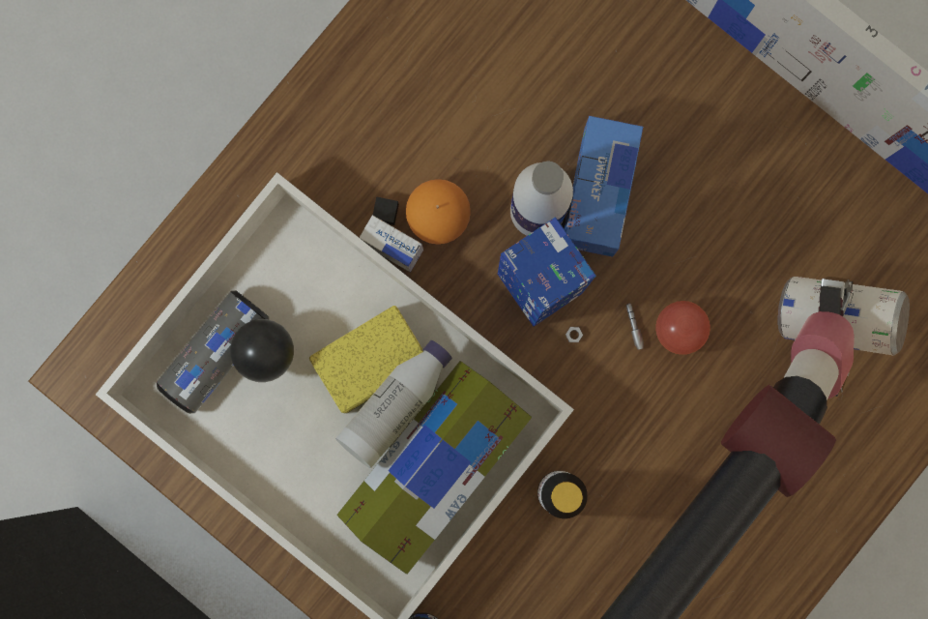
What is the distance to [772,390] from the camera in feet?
4.798

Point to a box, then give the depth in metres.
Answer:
(544,271), 1.553 metres

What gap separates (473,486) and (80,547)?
92.5cm

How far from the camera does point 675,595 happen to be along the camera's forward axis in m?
1.423

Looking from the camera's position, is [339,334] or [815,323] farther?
[339,334]

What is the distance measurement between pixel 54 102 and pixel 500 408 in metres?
1.312

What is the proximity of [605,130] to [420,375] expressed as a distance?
325mm

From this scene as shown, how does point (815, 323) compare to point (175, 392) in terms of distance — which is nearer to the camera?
point (815, 323)

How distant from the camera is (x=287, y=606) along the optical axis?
2.589 metres

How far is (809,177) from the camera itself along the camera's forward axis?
1759 mm

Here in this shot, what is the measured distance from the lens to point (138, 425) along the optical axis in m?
1.664

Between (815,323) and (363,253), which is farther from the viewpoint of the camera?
(363,253)

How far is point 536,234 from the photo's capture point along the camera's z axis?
1555 millimetres

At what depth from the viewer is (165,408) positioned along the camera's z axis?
5.700ft

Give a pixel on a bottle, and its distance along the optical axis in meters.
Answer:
[540,196], 1.560 meters

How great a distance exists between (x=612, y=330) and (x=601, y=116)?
0.778 feet

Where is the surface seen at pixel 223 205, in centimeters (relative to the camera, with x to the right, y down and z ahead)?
(-26.5, -11.5, 175.8)

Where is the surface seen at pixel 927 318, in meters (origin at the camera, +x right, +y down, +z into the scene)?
(0.507, 0.010, 1.746)

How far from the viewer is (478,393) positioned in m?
1.642
